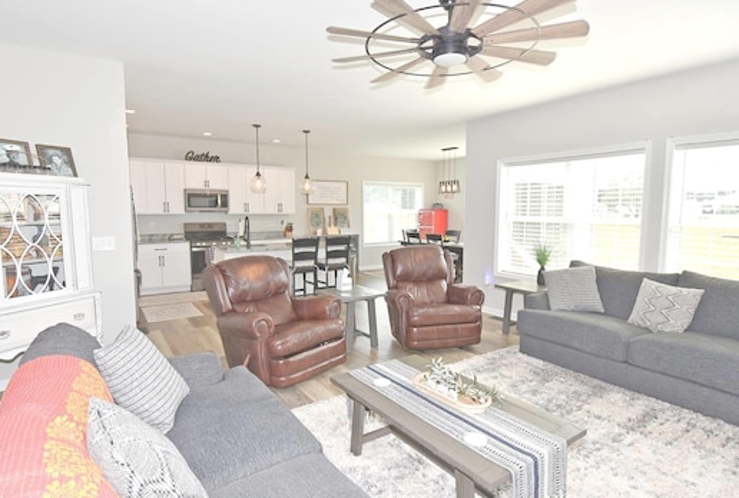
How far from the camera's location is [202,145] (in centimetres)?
755

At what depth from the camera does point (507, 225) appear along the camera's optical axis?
5.50m

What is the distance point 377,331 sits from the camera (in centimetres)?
476

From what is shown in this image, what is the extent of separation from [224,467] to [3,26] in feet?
10.7

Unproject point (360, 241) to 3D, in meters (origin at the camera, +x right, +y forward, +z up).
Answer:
(-0.20, 9.38, 0.18)

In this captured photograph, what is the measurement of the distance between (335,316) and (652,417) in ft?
8.19

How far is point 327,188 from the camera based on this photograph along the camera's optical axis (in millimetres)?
8882

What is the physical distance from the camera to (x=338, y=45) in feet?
10.3

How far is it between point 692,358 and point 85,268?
4.43 meters

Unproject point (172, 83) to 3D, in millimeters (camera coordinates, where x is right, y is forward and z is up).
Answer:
(-1913, 4148, 1613)

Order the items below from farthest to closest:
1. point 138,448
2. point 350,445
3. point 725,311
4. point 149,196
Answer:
point 149,196, point 725,311, point 350,445, point 138,448

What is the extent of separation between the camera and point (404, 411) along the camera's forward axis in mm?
2085

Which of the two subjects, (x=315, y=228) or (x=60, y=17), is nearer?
(x=60, y=17)

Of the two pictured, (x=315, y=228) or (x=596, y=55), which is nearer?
(x=596, y=55)

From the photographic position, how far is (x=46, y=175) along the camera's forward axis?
9.90 feet

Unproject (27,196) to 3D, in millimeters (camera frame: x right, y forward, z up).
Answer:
(-2301, 2910, 355)

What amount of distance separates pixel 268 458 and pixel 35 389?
83cm

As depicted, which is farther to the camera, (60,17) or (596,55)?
(596,55)

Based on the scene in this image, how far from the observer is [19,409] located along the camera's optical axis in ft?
4.03

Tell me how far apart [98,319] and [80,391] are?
2154 mm

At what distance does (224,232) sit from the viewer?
25.6ft

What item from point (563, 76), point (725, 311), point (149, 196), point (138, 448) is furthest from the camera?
point (149, 196)

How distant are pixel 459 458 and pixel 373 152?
25.4 ft
